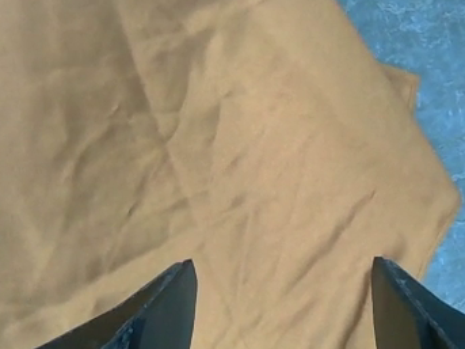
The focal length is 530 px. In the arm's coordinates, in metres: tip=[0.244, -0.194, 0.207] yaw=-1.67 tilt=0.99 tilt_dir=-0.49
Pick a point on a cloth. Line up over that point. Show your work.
Cloth: at (110, 76)
Going straight down, the gripper lands at: (122, 241)
Error right in the picture ≈ -0.008 m
Error up in the picture ≈ 0.098 m
Picture right, in the arm's axes = (cos(yaw), sin(yaw)) = (cos(-1.67), sin(-1.67)) = (-0.099, -0.995)
Picture up, in the arm's axes = (-sin(yaw), cos(yaw)) = (0.995, -0.099)
Move = error right × picture right + error up × picture up = -0.008 × (-0.099, -0.995) + 0.098 × (0.995, -0.099) = (0.098, -0.002) m
Target = tip + move = (0.244, -0.194) + (0.098, -0.002) = (0.342, -0.196) m
Distance to move = √(0.098² + (-0.002)²) = 0.098 m
Lined up to begin with (within 0.02 m)? 0.098 ≥ 0.02, so no
